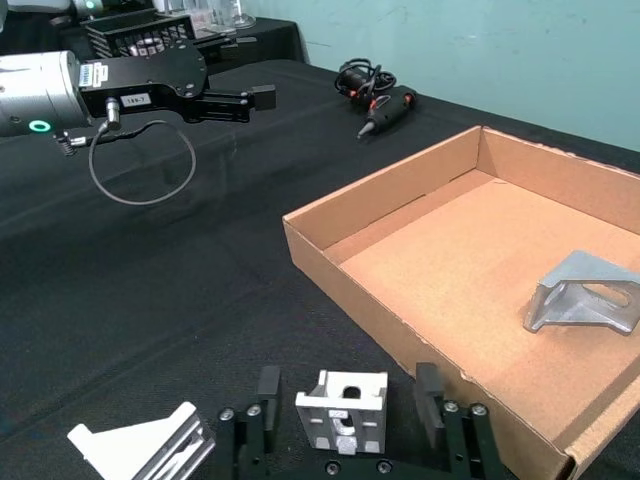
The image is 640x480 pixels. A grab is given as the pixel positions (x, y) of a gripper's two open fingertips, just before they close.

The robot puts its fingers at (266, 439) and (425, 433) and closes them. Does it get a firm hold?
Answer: Yes

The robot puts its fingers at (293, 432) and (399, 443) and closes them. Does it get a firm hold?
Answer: Yes

